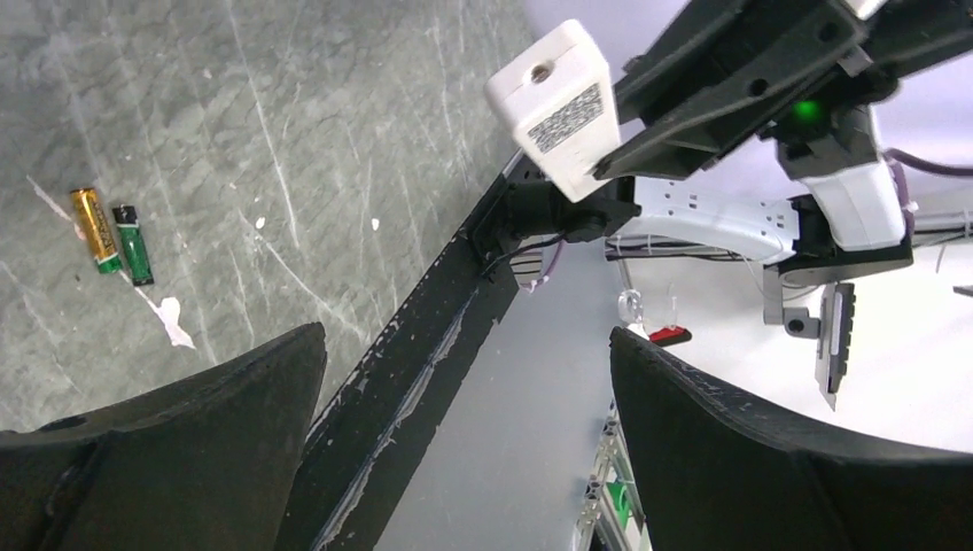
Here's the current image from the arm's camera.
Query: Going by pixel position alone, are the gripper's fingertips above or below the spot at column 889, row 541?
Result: above
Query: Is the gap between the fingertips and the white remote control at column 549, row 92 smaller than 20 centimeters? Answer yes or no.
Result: yes
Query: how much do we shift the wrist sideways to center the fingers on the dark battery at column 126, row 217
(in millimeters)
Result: left: 182 millimeters
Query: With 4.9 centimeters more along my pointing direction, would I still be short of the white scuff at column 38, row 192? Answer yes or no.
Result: yes
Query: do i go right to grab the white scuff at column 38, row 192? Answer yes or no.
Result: no
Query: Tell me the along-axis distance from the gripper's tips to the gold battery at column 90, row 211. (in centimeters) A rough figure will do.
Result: 10 centimeters
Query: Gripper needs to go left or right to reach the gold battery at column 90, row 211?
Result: left
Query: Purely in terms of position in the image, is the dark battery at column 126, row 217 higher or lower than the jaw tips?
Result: higher
